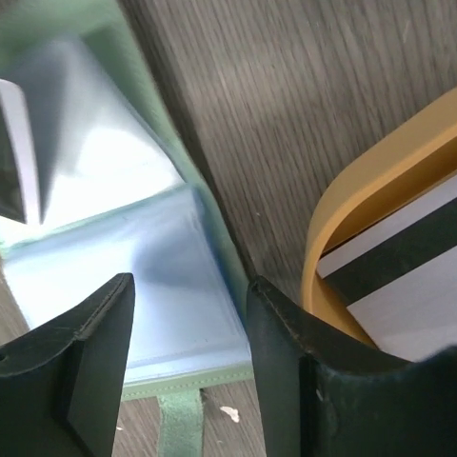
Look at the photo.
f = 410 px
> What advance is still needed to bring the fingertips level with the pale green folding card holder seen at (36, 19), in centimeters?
In the pointing direction, the distance still to close between the jaws and the pale green folding card holder seen at (36, 19) is 6.7 cm.
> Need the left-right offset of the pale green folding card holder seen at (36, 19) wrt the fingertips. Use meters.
The arm's lateral step to align the jaws with the pale green folding card holder seen at (36, 19) is 0.052 m left.
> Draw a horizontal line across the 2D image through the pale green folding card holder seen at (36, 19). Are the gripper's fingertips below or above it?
In the 2D image, the gripper's fingertips are below the pale green folding card holder seen at (36, 19).
